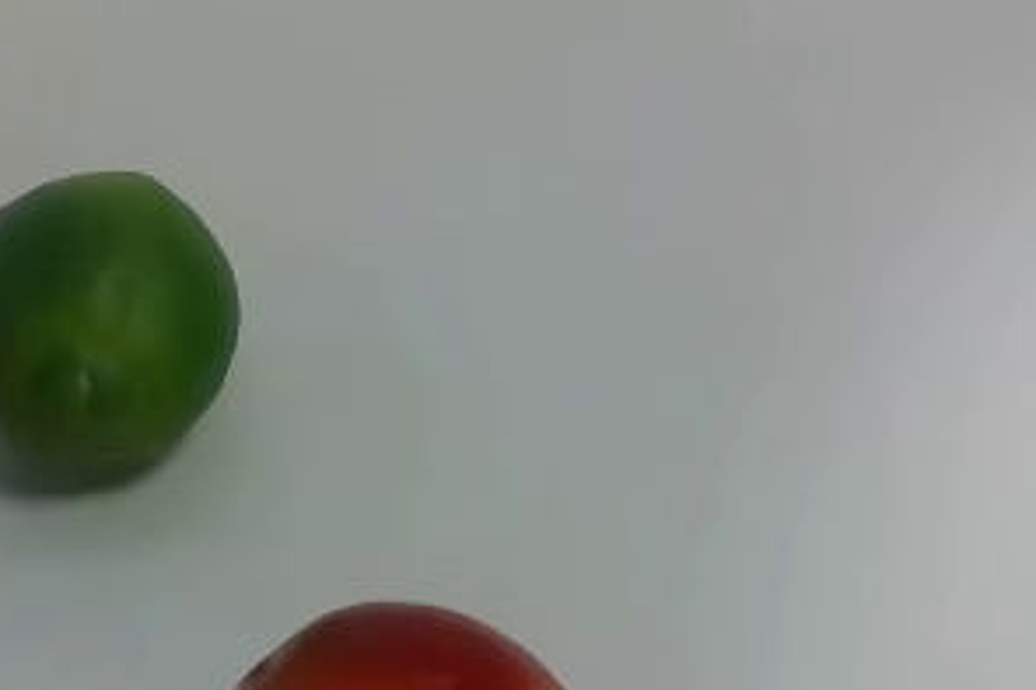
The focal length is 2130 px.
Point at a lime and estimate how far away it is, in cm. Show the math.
Pixel: (99, 313)
Edge pixels: (8, 203), (183, 436)
Size in the image = sqrt((183 - 8)**2 + (436 - 203)**2) = 291 px
Real size ~ 6.7 cm
Distance = focal length * real size / size in the image = 2130 * 6.7 / 291 = 49.0 cm
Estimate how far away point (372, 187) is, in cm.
59.6
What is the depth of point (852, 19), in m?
0.648
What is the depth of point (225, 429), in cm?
53.6
